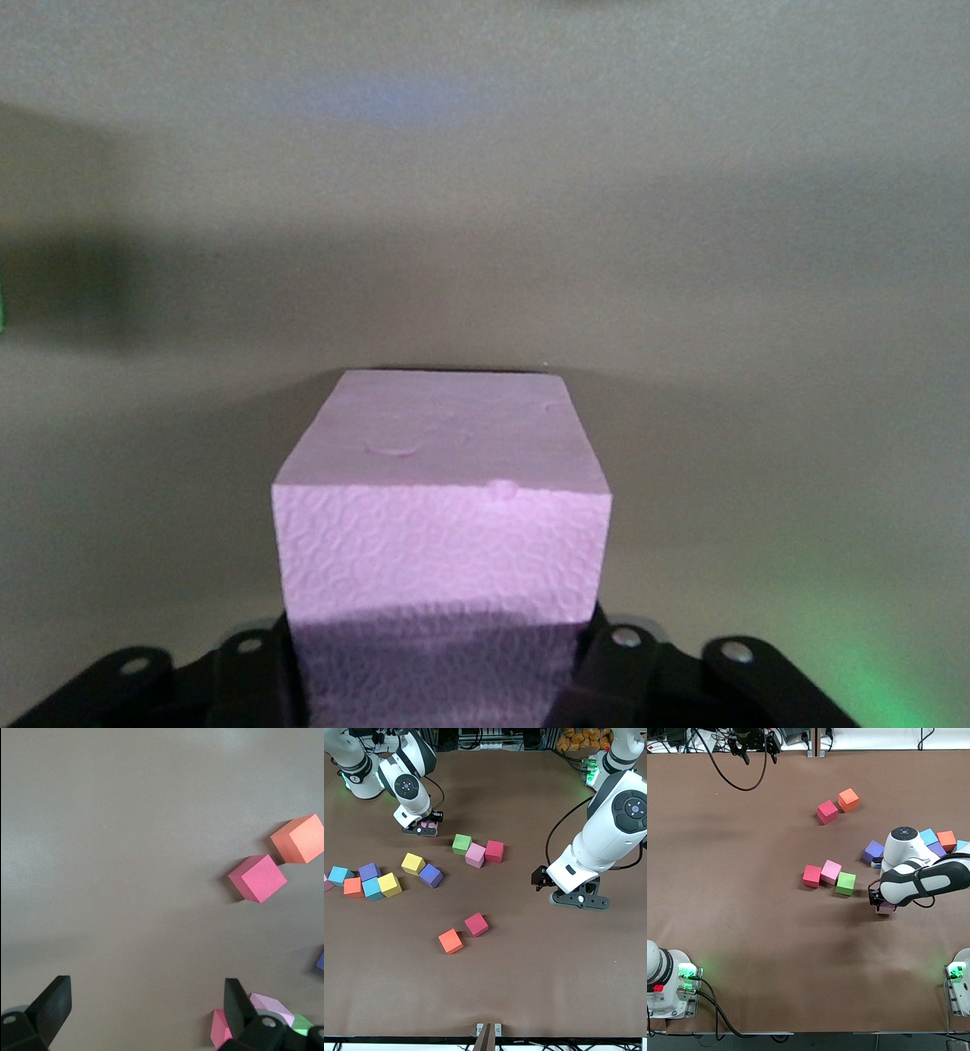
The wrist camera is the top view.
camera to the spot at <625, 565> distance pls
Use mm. About 203 mm.
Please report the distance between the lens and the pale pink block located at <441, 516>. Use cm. Approximately 10.9 cm.
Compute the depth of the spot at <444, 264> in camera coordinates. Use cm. It's roughly 15.8 cm from the lens.
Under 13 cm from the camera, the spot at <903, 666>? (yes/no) No.
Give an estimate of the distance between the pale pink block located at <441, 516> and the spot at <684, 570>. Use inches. The distance is about 5.2 in.
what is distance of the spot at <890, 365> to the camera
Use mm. Around 179 mm.
